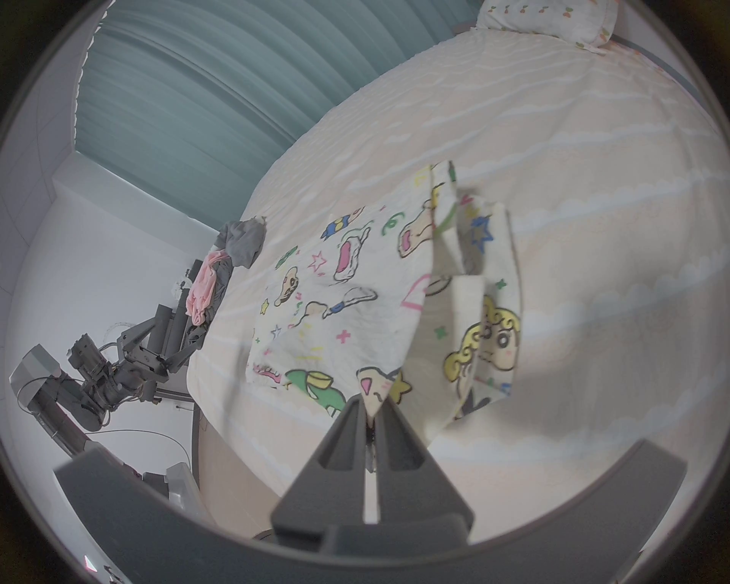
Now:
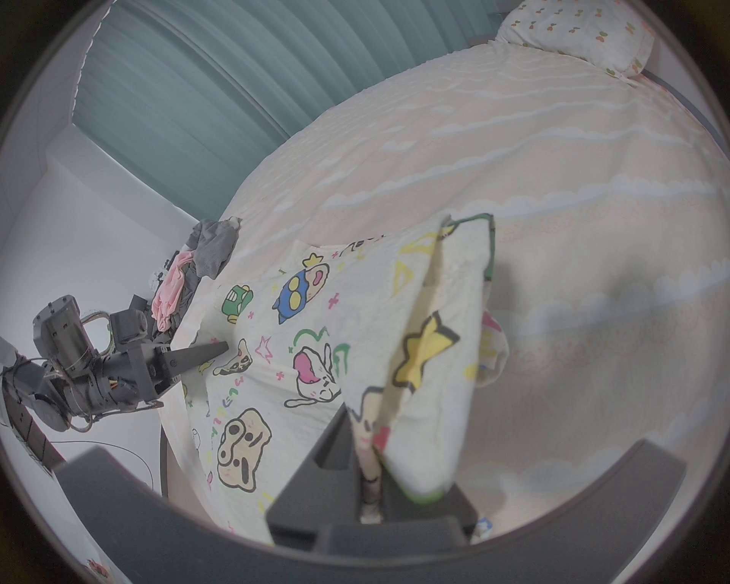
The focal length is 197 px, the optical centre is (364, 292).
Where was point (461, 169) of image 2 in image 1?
[445, 150]
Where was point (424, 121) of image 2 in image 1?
[417, 116]
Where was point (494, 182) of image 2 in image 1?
[467, 155]
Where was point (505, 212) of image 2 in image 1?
[473, 173]
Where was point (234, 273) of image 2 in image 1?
[270, 257]
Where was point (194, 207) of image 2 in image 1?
[209, 217]
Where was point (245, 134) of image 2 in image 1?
[252, 141]
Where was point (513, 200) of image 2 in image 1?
[479, 164]
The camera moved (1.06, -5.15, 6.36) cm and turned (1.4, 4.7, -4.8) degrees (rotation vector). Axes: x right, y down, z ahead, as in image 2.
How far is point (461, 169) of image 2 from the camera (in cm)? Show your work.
Match in image 1: (445, 150)
Lens distortion: too large to triangulate
Estimated depth ≈ 14.3 cm
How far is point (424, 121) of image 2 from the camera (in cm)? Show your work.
Match in image 1: (417, 116)
Lens distortion: too large to triangulate
Estimated depth ≈ 21.0 cm
